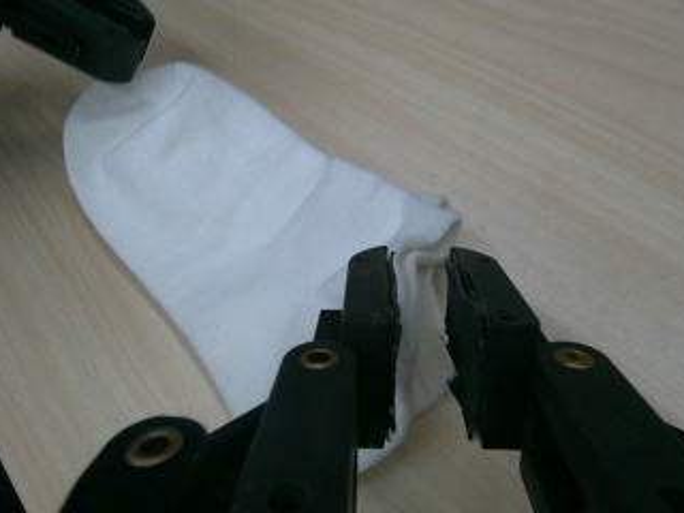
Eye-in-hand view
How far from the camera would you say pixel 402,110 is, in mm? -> 188
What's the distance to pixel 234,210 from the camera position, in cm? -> 17.8
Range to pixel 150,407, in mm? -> 157
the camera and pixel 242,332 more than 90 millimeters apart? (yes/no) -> Yes.
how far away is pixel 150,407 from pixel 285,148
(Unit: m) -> 0.104
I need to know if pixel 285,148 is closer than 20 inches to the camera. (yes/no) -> Yes.
